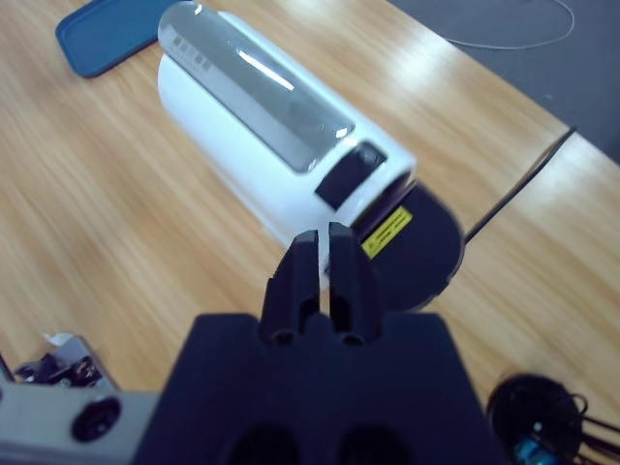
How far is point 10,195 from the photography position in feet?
1.43

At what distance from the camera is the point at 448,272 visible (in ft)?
0.69

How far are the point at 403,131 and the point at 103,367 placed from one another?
0.52 meters

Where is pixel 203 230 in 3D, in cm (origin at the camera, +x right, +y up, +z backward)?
(-16.1, 2.2, -40.6)

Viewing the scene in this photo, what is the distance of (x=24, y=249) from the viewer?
41.2 cm

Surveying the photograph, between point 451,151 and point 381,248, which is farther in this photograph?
point 451,151

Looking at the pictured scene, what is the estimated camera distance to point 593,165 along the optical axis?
399 millimetres

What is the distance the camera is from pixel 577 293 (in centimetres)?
36.0

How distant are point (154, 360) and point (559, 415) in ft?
1.59

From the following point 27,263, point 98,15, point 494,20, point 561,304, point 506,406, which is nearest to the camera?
point 506,406

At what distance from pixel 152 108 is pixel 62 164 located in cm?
16.5

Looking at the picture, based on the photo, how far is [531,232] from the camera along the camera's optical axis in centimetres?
38.1

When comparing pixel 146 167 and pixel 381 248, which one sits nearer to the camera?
pixel 381 248

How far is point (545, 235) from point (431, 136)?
0.21 metres

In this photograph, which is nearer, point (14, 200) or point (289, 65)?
point (289, 65)

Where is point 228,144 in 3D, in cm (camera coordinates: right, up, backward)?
(-6.4, 7.2, -20.4)

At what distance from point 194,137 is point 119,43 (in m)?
0.45

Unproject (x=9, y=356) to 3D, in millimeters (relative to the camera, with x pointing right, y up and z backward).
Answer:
(-423, -151, -375)

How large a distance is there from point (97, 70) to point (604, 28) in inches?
86.52

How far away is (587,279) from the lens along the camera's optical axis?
1.192ft

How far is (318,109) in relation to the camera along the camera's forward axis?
0.612ft

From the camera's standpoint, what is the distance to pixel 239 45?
20.1cm

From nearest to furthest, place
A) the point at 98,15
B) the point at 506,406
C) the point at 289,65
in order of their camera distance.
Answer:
the point at 289,65 → the point at 506,406 → the point at 98,15
